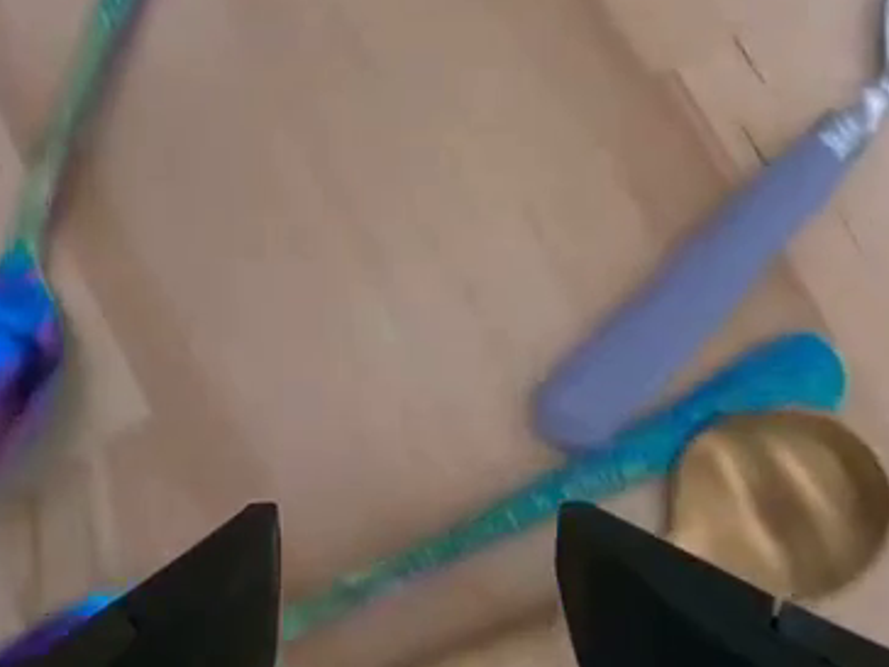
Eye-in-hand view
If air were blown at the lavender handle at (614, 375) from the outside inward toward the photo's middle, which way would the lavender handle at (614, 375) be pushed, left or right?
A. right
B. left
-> B
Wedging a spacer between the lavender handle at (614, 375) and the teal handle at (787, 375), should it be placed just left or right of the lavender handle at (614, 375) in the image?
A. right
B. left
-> A
